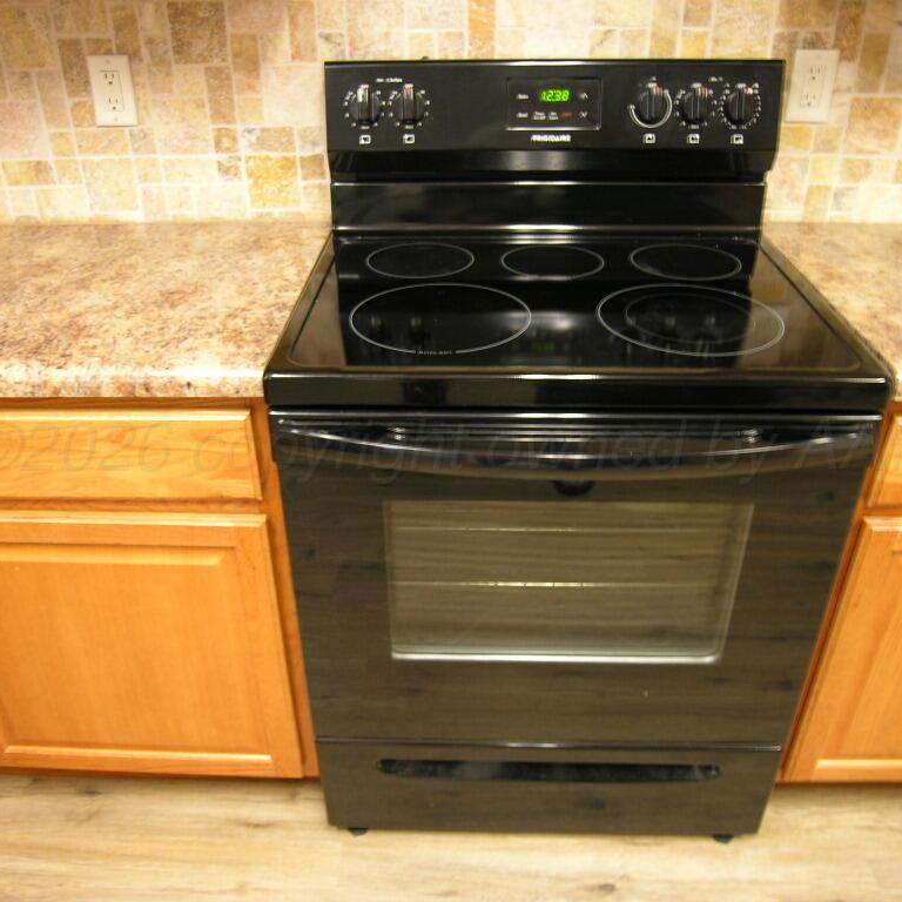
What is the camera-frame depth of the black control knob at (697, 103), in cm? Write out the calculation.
Opposite edges: (694, 84), (694, 126)
Real size parallel to the image plane: about 6.9 cm
Apparent size = 126 - 84 = 42 px
Focal length: about 830 px
Distance = focal length * real size / apparent size = 830 * 6.9 / 42 = 136.4 cm
